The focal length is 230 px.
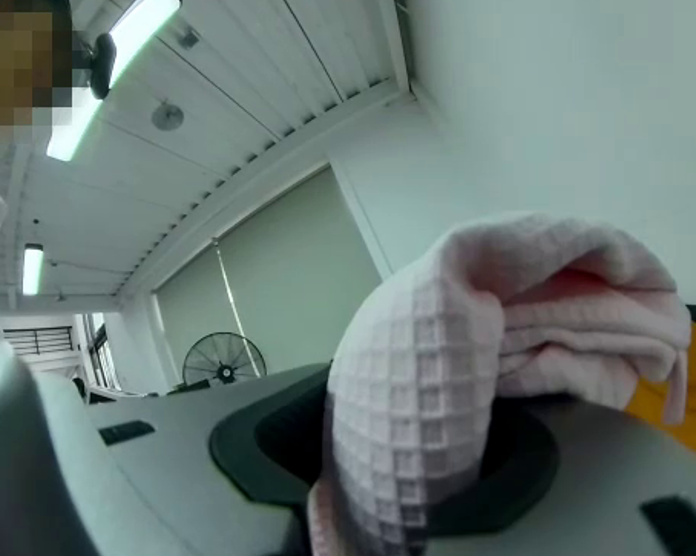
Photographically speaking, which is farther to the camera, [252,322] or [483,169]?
[252,322]

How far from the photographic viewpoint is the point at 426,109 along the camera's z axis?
154.0 centimetres

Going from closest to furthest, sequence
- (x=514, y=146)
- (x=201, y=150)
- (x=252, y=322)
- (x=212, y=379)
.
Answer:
1. (x=514, y=146)
2. (x=201, y=150)
3. (x=212, y=379)
4. (x=252, y=322)

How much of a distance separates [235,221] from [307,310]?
1.25 meters

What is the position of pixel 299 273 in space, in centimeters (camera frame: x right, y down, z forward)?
(-45.3, -4.0, 218.2)

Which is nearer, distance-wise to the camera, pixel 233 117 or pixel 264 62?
pixel 264 62

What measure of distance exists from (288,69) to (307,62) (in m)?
0.14

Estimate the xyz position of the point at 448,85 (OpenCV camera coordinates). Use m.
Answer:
(0.601, -1.216, 1.077)

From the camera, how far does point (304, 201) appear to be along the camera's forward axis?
2154mm

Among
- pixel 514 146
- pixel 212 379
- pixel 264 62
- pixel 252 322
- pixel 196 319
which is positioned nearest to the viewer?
pixel 514 146

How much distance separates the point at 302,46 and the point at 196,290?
2.73 metres

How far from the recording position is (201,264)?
2.63 metres

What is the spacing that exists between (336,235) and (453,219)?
100.8cm

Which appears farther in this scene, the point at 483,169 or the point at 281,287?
the point at 281,287

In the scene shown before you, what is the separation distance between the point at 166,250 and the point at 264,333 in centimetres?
161.5

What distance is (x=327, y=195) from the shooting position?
2.07 metres

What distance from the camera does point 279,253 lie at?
225.1 centimetres

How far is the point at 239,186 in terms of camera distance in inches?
82.34

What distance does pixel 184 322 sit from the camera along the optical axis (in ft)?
9.02

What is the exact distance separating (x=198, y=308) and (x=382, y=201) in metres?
2.48

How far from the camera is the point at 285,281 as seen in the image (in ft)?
7.33

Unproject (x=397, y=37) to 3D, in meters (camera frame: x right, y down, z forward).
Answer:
(0.274, -1.599, 1.047)

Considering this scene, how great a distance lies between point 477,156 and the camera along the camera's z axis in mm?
1267
